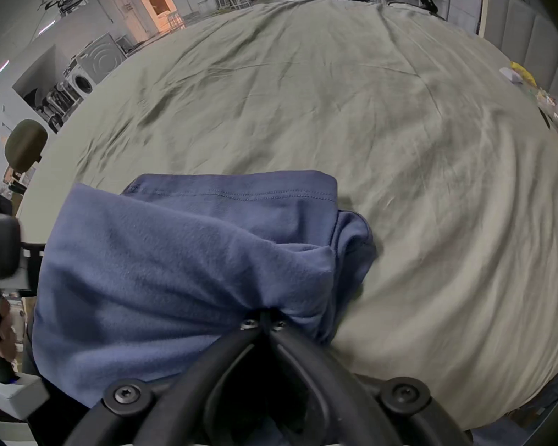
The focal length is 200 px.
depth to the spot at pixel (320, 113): 6 inches
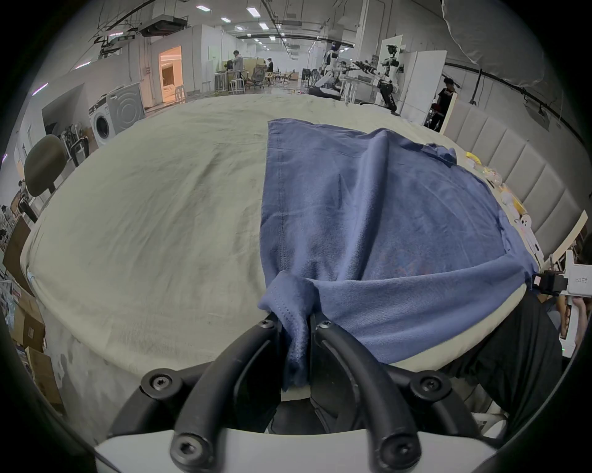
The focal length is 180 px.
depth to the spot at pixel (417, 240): 6 inches
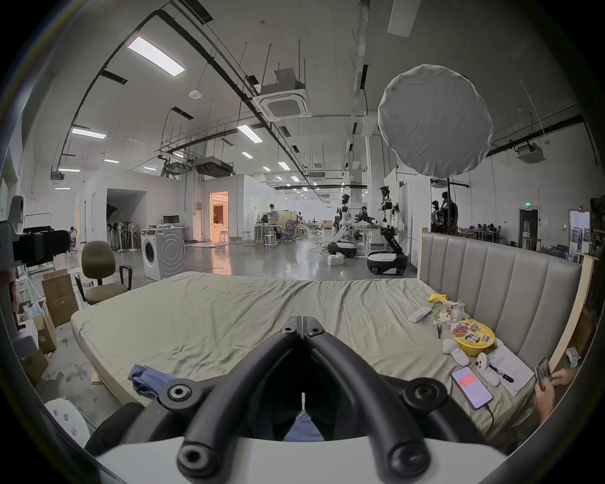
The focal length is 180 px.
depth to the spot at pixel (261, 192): 321 inches
